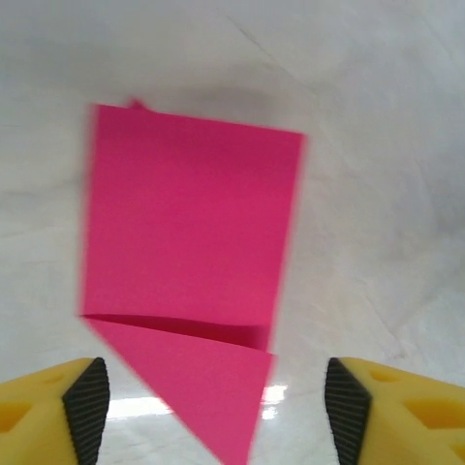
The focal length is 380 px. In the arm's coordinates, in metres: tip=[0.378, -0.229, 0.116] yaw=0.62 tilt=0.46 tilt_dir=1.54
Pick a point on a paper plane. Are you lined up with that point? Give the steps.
Paper plane: at (189, 232)
Where the gripper would land: (156, 290)
Error right in the picture ≈ 0.016 m
Error up in the picture ≈ 0.027 m
Picture right, in the arm's axes = (cos(yaw), sin(yaw)) = (cos(0.62), sin(0.62)) = (0.814, 0.581)
Picture up, in the arm's axes = (-sin(yaw), cos(yaw)) = (-0.581, 0.814)
Move = error right × picture right + error up × picture up = 0.016 × (0.814, 0.581) + 0.027 × (-0.581, 0.814) = (-0.003, 0.031) m
Target = tip + move = (0.378, -0.229) + (-0.003, 0.031) = (0.375, -0.198) m
Length of the move = √((-0.003)² + 0.031²) = 0.031 m
Lined up (within 0.02 m)? 0.031 ≥ 0.02, so no
